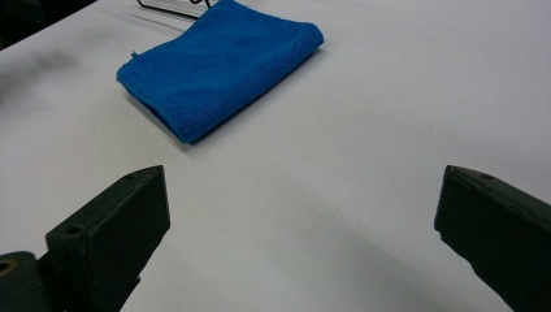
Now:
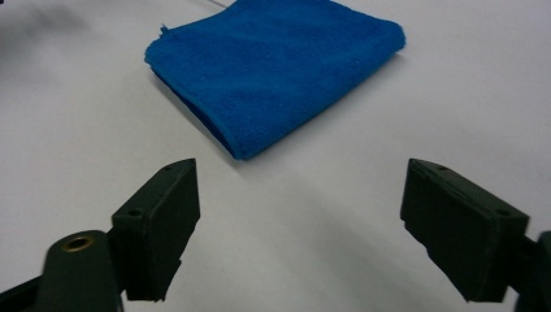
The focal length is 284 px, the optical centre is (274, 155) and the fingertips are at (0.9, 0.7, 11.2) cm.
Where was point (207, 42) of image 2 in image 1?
[165, 59]
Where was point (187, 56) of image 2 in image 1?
[150, 72]
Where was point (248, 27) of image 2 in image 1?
[201, 44]
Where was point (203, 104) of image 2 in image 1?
[154, 103]
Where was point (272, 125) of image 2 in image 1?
[206, 111]
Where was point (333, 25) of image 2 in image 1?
[267, 33]
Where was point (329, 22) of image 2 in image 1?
[264, 31]
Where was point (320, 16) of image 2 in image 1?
[258, 28]
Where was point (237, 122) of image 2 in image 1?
[178, 112]
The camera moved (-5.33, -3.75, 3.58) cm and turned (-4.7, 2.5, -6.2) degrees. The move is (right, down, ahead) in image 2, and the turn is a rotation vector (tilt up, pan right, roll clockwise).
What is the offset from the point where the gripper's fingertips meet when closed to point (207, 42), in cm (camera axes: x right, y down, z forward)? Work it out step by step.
Match in image 1: (165, 59)
Lens distortion: small
Without the rotation = (165, 59) rotated by (4.7, -2.5, 6.2) degrees = (160, 18)
Shift in x = 160 − 207 = -47 px
Pixels from centre = 160 − 274 = -114 px
Depth = (focal length × move right − pixels from centre × move ahead) / shift = (284 × (-5.33) − (-114) × 3.58) / (-47) = (-1513.72 − (-408.12)) / (-47) = -1105.6 / (-47) = 23.5 cm
Right of the camera = (x − centre x) × depth / focal length = (207 − 274) × 23.5 / 284 = -5.5 cm
Down from the camera = (y − centre y) × depth / focal length = (42 − 155) × 23.5 / 284 = -9.4 cm
Offset = (right, down, depth) − fingertips = (-5.5, -9.4, 23.5) − (0.9, 0.7, 11.2) = (-6.4, -10.1, 12.3) cm
Would the fingertips close on that exact spot? no
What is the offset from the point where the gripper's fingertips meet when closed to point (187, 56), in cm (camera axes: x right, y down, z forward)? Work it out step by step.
Match in image 1: (150, 72)
Lens distortion: small
Without the rotation = (150, 72) rotated by (4.7, -2.5, 6.2) degrees = (142, 30)
Shift in x = 142 − 187 = -45 px
Pixels from centre = 142 − 274 = -132 px
Depth = (focal length × move right − pixels from centre × move ahead) / shift = (284 × (-5.33) − (-132) × 3.58) / (-45) = (-1513.72 − (-472.56)) / (-45) = -1041.16 / (-45) = 23.1 cm
Right of the camera ≈ -7.2 cm
Down from the camera ≈ -8.2 cm
Offset = (right, down, depth) − fingertips = (-7.2, -8.2, 23.1) − (0.9, 0.7, 11.2) = (-8.1, -8.9, 11.9) cm
Would the fingertips close on that exact spot? no
